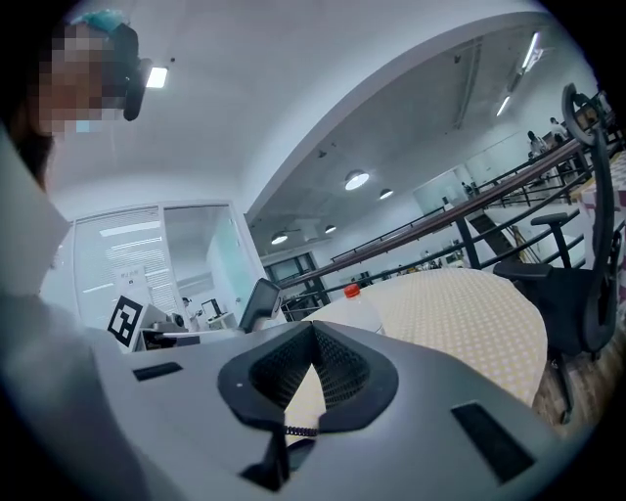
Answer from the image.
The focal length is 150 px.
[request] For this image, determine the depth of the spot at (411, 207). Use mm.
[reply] 4942 millimetres.
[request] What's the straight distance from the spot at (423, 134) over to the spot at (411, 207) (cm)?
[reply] 267.8 centimetres.
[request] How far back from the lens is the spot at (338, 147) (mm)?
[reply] 2881 millimetres.
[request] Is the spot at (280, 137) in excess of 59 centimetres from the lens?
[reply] Yes.
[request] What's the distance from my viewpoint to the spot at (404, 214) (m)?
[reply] 5.113 metres.
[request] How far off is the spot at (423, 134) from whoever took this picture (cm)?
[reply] 296.6 centimetres.
